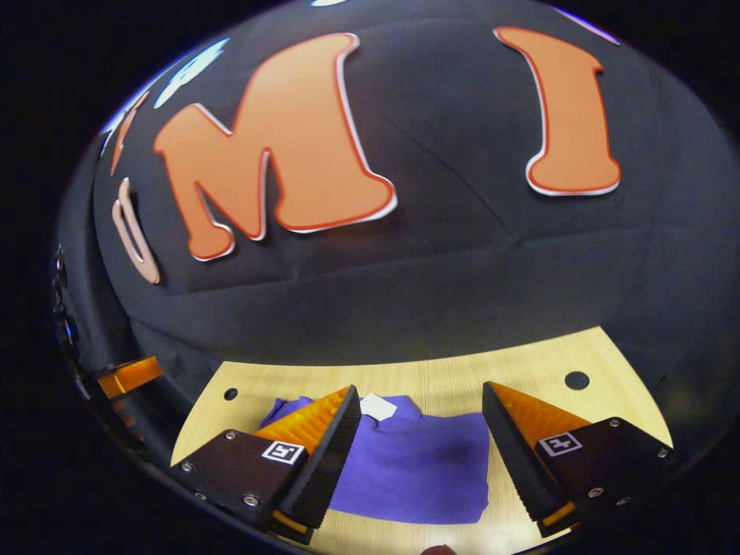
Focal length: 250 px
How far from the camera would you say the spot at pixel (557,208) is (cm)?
Around 23.4 centimetres.
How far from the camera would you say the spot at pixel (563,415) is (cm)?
Around 6.9 centimetres.
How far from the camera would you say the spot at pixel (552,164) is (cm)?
Around 20.0 centimetres.
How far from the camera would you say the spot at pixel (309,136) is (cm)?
Around 22.3 centimetres.
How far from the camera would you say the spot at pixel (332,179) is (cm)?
Around 25.3 centimetres.
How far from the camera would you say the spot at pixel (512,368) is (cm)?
Around 42.0 centimetres.
